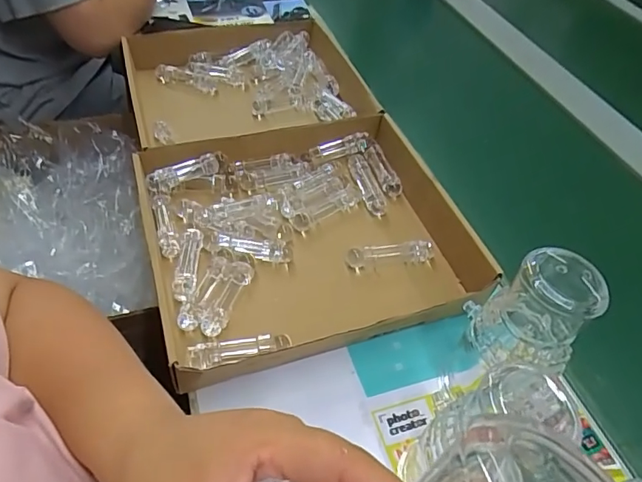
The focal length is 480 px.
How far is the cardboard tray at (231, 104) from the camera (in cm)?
70.0
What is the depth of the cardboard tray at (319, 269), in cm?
53.0
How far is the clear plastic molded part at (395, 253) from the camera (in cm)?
51.6
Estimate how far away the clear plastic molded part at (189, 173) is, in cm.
54.6
